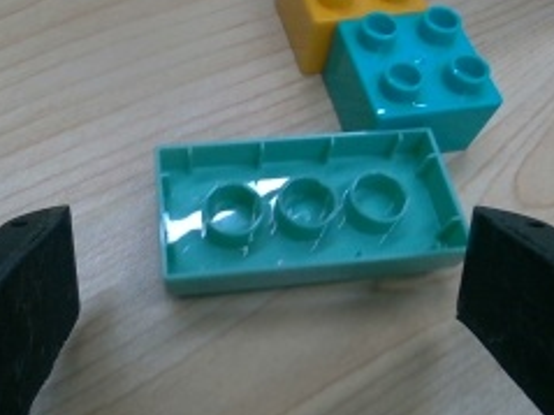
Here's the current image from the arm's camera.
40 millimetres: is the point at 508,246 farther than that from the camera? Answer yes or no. yes
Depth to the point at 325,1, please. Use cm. 13.0 centimetres, roughly.
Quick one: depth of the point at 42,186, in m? Looks like 0.116 metres.
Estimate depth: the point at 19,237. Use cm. Somewhere near 7.2 centimetres.
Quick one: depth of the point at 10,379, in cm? Estimated at 6.4 centimetres.
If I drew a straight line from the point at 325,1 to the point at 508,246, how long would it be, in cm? Approximately 7.9 centimetres.
